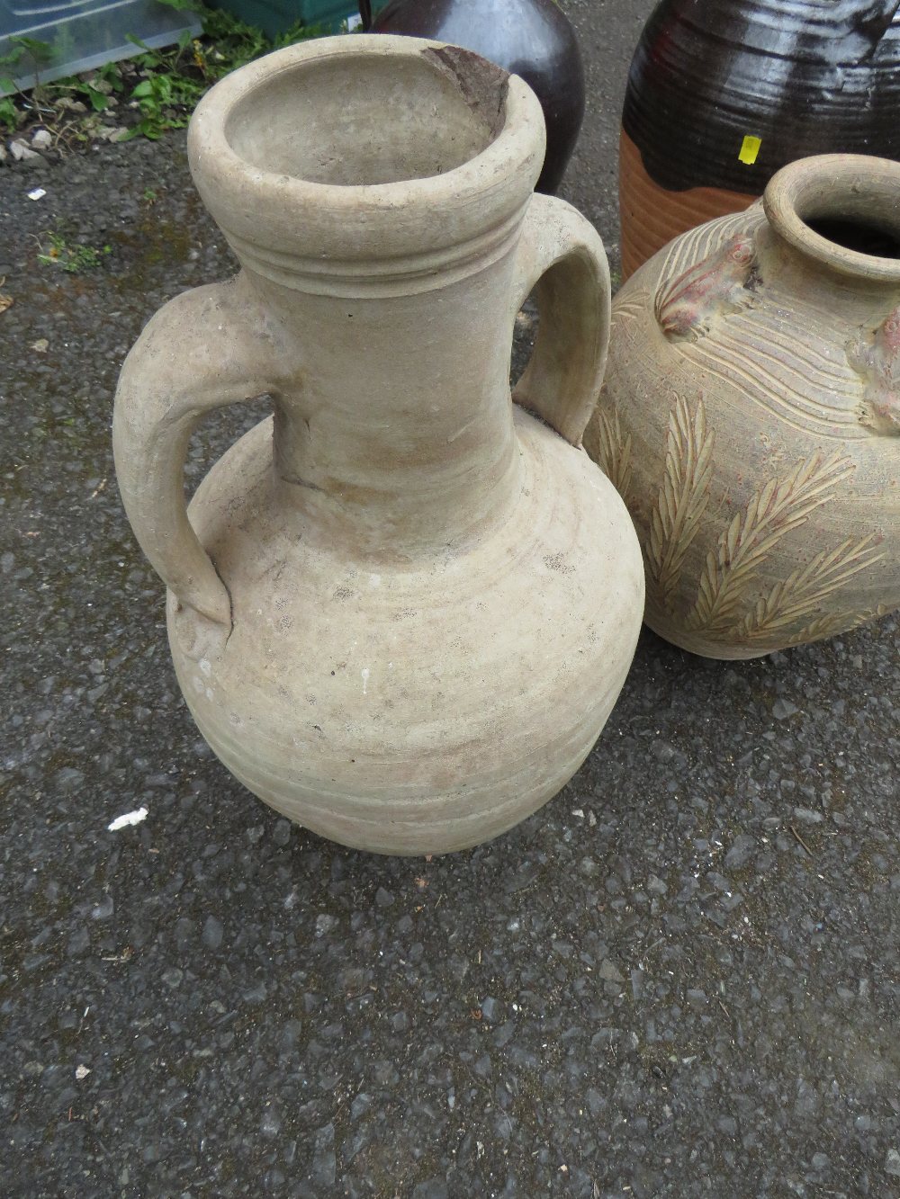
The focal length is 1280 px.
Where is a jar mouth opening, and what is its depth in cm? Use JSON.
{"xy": [370, 118], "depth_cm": 71.9}
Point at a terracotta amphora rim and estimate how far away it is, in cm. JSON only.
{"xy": [366, 204], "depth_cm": 59.2}
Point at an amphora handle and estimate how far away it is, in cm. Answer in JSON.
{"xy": [171, 410], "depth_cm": 67.5}
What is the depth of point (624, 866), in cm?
104.3
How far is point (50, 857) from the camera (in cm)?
102.6
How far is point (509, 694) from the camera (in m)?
0.769
